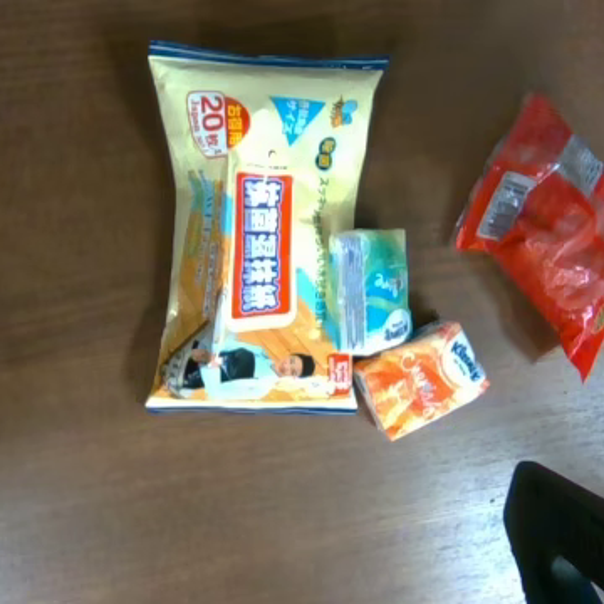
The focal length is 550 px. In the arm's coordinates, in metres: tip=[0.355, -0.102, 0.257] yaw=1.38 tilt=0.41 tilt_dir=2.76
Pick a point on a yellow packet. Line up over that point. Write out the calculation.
Yellow packet: pixel (265, 114)
Where the gripper would land: (209, 338)
Gap right in the picture: about 0.030 m
Gap up in the picture: about 0.125 m
Picture right, in the arm's axes = (cos(yaw), sin(yaw)) = (cos(1.38), sin(1.38)) = (0.190, 0.982)
Picture up, in the arm's axes = (-sin(yaw), cos(yaw)) = (-0.982, 0.190)
Move = gap right * picture right + gap up * picture up = 0.030 * (0.190, 0.982) + 0.125 * (-0.982, 0.190) = (-0.117, 0.053) m
Target = tip + move = (0.355, -0.102) + (-0.117, 0.053) = (0.238, -0.049) m
Distance to move = sqrt((-0.117)^2 + 0.053^2) = 0.128 m
Lined up to begin with (within 0.02 m)? 0.128 >= 0.02, so no
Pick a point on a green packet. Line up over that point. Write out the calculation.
Green packet: pixel (369, 269)
Where the gripper would land: (209, 338)
Gap right in the picture: about 0.093 m
Gap up in the picture: about 0.041 m
Picture right, in the arm's axes = (cos(yaw), sin(yaw)) = (cos(1.38), sin(1.38)) = (0.190, 0.982)
Picture up, in the arm's axes = (-sin(yaw), cos(yaw)) = (-0.982, 0.190)
Move = gap right * picture right + gap up * picture up = 0.093 * (0.190, 0.982) + 0.041 * (-0.982, 0.190) = (-0.023, 0.099) m
Target = tip + move = (0.355, -0.102) + (-0.023, 0.099) = (0.332, -0.003) m
Distance to move = sqrt((-0.023)^2 + 0.099^2) = 0.102 m
Lined up to begin with (within 0.02 m)? 0.102 >= 0.02, so no
